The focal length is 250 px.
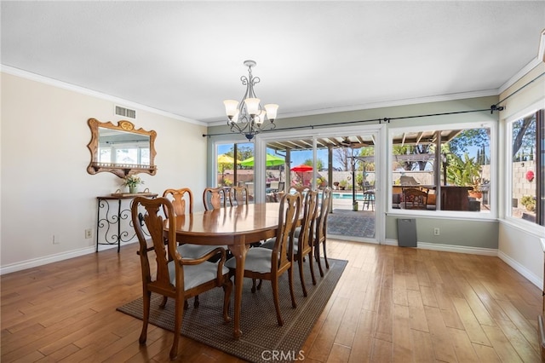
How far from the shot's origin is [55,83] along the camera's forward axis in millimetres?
3395

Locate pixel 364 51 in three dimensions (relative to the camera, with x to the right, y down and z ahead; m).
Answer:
(0.95, -1.33, 2.59)

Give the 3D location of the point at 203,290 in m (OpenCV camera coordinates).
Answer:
(-0.49, 0.76, 1.77)

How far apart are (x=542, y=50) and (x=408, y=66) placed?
58.5 inches

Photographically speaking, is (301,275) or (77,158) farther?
(77,158)

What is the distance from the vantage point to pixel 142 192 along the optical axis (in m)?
4.47

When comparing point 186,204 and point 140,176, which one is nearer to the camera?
point 140,176

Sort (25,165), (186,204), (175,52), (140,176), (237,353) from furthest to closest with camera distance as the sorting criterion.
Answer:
(186,204), (140,176), (25,165), (175,52), (237,353)

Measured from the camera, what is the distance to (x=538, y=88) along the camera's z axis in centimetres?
273

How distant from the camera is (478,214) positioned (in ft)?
12.6

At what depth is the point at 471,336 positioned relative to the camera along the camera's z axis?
1.85 meters

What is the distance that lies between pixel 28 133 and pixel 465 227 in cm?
620

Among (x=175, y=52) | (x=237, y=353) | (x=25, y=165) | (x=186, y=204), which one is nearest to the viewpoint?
(x=237, y=353)

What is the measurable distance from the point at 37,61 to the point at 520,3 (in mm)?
4615

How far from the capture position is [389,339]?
182cm

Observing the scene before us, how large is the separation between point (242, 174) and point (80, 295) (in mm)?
3756

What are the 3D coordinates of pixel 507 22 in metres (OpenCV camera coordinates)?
(1.96, -1.32, 2.10)

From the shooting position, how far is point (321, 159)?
4945 millimetres

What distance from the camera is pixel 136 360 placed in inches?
62.8

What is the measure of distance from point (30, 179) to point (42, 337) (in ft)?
7.41

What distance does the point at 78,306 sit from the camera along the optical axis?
2277mm

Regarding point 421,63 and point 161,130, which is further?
point 161,130

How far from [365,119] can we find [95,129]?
14.4 feet
